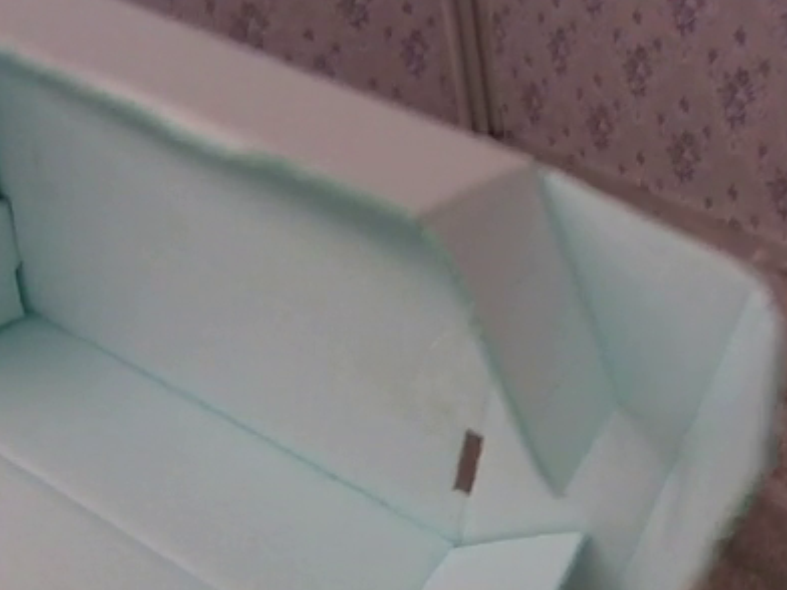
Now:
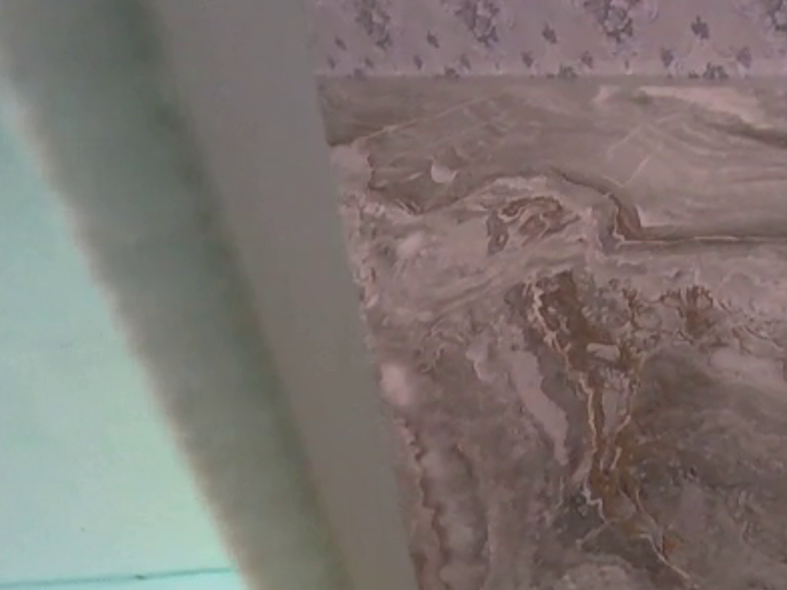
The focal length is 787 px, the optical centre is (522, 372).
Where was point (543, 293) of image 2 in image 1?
hidden
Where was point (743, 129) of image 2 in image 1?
out of view
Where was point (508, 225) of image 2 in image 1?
hidden
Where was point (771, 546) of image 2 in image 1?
out of view
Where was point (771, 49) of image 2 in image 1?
out of view
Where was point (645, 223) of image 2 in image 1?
hidden
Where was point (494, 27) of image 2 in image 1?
[692, 170]
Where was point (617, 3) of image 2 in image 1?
out of view
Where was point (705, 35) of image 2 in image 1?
out of view
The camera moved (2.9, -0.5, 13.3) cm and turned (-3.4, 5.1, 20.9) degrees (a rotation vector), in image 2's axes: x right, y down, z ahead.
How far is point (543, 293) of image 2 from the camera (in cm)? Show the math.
Same point in image 1: hidden, so can't triangulate
Depth ≈ 37.0 cm
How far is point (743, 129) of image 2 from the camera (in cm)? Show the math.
Same point in image 1: out of view, so can't triangulate
Depth ≈ 40.9 cm
